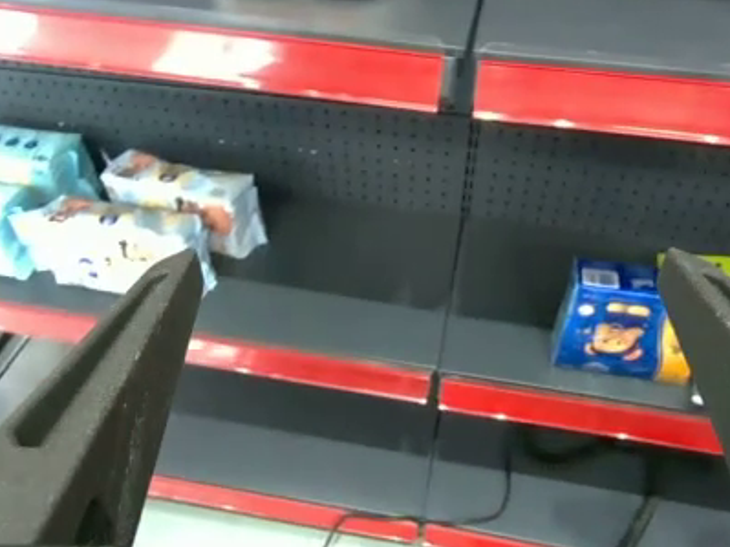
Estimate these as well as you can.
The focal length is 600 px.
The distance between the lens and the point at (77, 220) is 75 cm.
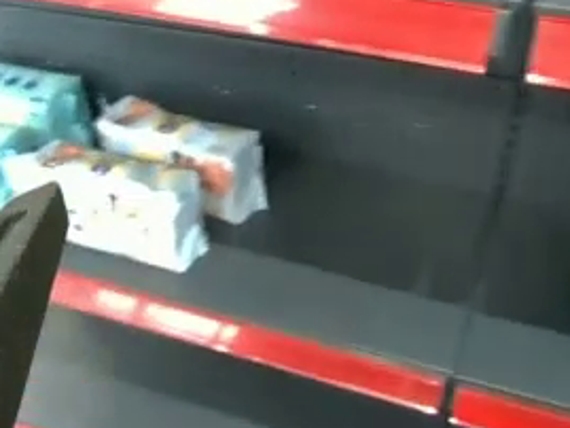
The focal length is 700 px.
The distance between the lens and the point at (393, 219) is 85 cm.
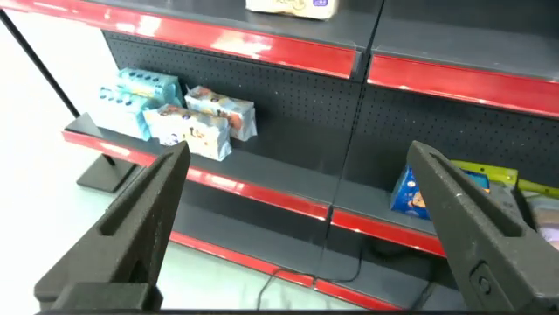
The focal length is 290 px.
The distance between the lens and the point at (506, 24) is 46 cm.
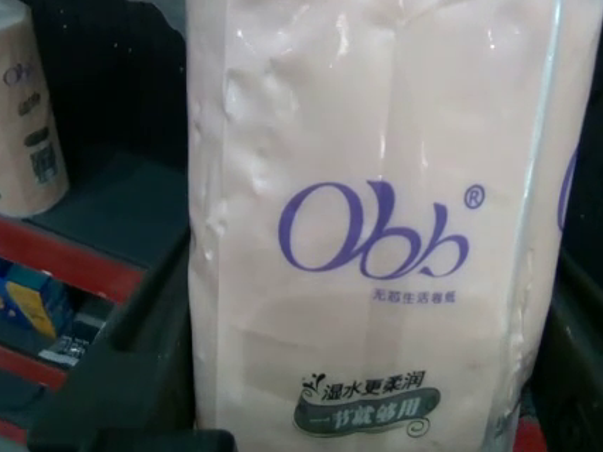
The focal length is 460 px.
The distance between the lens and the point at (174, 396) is 8 cm.
